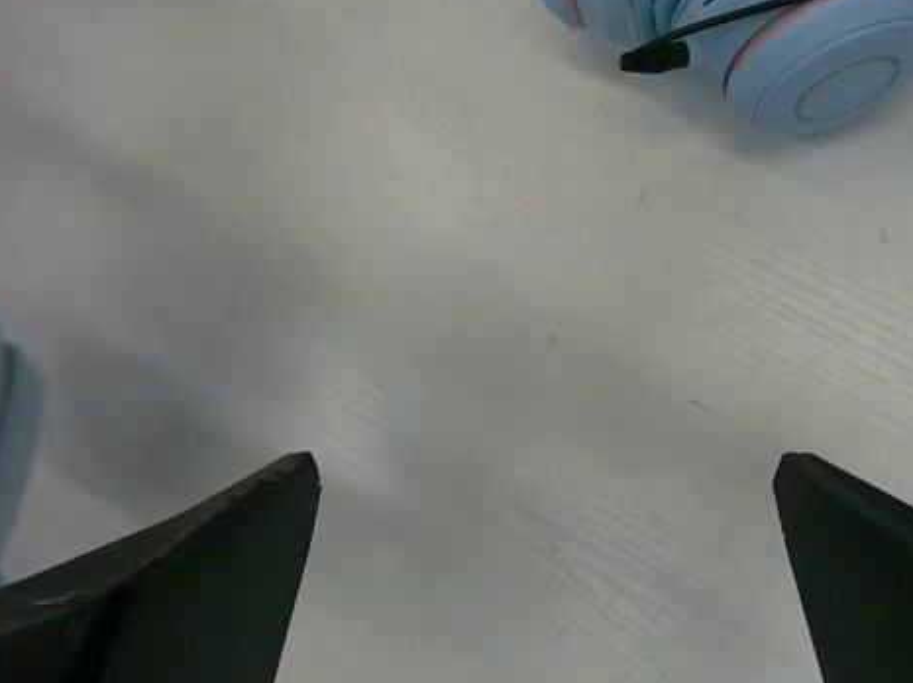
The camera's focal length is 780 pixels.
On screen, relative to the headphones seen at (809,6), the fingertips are lower.
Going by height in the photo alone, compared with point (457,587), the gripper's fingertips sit higher.
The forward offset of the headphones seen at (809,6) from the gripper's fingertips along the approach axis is 5 in.
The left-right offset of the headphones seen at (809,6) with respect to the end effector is 3 in right.
